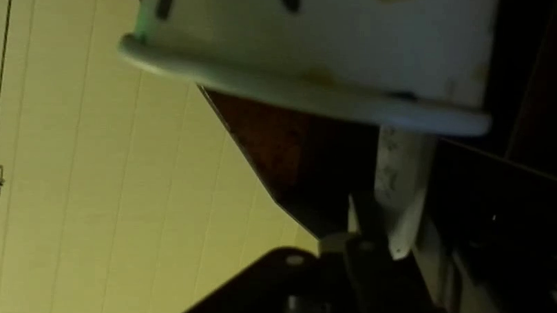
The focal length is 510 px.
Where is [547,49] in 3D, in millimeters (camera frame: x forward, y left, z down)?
(275, -151, -60)

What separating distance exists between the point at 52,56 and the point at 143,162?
8.43 inches

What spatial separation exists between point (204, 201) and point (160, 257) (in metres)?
0.128

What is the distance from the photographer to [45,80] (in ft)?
2.554

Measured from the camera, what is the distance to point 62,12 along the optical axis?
0.762 m

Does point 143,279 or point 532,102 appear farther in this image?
point 143,279

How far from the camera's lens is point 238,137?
0.487 meters

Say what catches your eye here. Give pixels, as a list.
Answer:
- marker [403,179]

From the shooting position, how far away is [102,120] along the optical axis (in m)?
0.826

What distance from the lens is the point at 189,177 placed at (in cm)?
90.5

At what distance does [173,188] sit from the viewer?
90.0cm

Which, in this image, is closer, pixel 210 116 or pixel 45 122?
pixel 45 122

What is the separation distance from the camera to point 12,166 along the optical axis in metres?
0.795

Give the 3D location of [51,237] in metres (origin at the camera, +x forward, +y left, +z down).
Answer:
(0.846, 0.368, 0.132)

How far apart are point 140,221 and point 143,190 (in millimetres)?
56

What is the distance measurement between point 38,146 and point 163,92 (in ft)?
0.673

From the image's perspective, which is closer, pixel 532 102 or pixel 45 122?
pixel 532 102

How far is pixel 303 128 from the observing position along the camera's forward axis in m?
0.493
